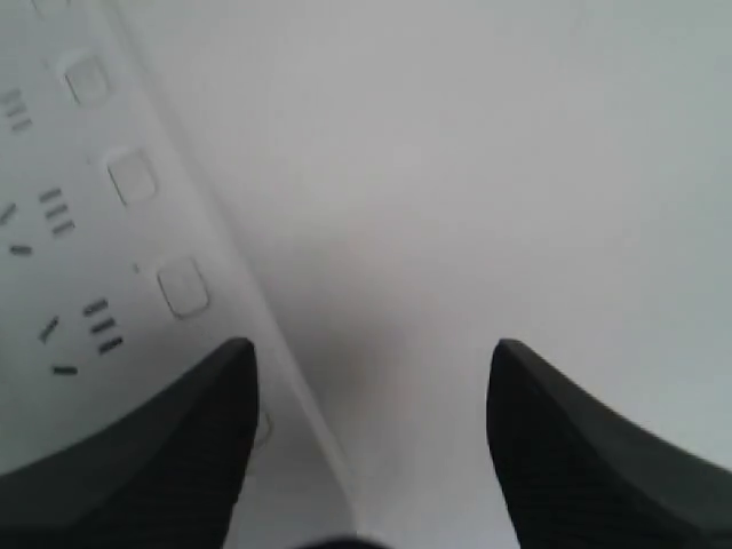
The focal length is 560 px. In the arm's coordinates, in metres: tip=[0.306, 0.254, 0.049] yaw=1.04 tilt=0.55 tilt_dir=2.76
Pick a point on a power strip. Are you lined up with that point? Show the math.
Power strip: at (80, 263)
Spot straight below the gripper: (382, 393)
Error right in the picture ~ -0.088 m
Error up in the picture ~ 0.038 m
Picture right, in the arm's axes = (cos(yaw), sin(yaw)) = (cos(1.04), sin(1.04)) = (0.506, 0.862)
Picture up, in the arm's axes = (-sin(yaw), cos(yaw)) = (-0.862, 0.506)
Move = error right * picture right + error up * picture up = -0.088 * (0.506, 0.862) + 0.038 * (-0.862, 0.506) = (-0.077, -0.057) m
New position = tip + move = (0.306, 0.254) + (-0.077, -0.057) = (0.229, 0.197) m
Length of the move = sqrt((-0.077)**2 + (-0.057)**2) = 0.096 m
Lined up (within 0.02 m)? 0.096 >= 0.02, so no
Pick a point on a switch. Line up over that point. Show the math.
Switch: at (184, 287)
Spot straight below the gripper: (382, 393)
Error right in the picture ~ -0.057 m
Error up in the picture ~ 0.030 m
Picture right, in the arm's axes = (cos(yaw), sin(yaw)) = (cos(1.04), sin(1.04)) = (0.506, 0.862)
Picture up, in the arm's axes = (-sin(yaw), cos(yaw)) = (-0.862, 0.506)
Move = error right * picture right + error up * picture up = -0.057 * (0.506, 0.862) + 0.030 * (-0.862, 0.506) = (-0.055, -0.034) m
New position = tip + move = (0.306, 0.254) + (-0.055, -0.034) = (0.251, 0.220) m
Length of the move = sqrt((-0.055)**2 + (-0.034)**2) = 0.065 m
Already lined up (within 0.02 m)? 0.065 >= 0.02, so no
